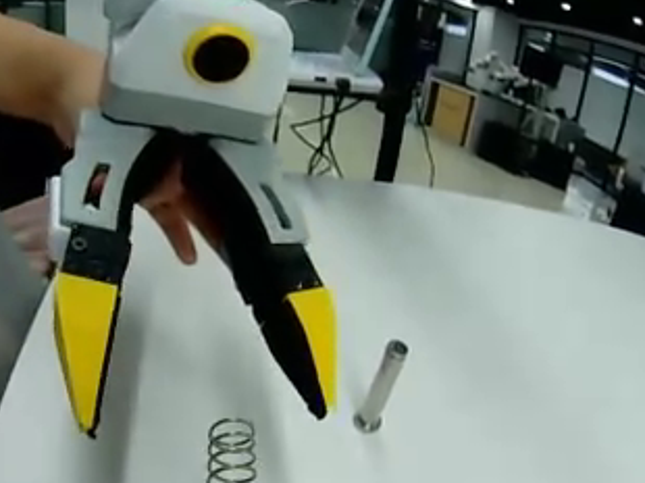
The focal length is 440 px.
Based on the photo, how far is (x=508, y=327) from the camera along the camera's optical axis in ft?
1.196

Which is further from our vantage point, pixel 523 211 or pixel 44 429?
pixel 523 211

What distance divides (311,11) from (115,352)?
600.0 cm

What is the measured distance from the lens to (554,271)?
51.0cm

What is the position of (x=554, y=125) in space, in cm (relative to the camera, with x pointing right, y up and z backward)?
(299.3, 158.2, -496.2)

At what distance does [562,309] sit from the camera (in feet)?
1.391

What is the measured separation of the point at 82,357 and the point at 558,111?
6.326 meters

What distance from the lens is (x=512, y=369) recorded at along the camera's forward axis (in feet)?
1.026

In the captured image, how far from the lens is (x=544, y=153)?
195.91 inches

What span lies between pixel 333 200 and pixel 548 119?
216.93 inches

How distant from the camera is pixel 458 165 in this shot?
461.1 centimetres

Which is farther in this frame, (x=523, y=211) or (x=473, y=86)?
(x=473, y=86)

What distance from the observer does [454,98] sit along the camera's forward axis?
5167 mm

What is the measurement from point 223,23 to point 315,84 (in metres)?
0.340

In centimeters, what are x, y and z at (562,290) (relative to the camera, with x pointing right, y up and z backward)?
(28.6, -4.0, -46.6)

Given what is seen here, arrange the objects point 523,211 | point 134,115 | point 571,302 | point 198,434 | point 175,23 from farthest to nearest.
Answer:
point 523,211 > point 571,302 > point 198,434 > point 134,115 > point 175,23

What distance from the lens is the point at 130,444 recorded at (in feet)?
0.620

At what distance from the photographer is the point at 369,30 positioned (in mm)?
482

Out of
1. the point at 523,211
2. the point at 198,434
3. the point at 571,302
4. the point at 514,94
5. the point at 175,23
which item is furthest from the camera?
the point at 514,94

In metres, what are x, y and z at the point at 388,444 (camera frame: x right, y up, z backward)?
(0.041, -0.109, -0.226)

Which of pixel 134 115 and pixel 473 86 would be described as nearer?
pixel 134 115

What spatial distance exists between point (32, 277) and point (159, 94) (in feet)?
0.703
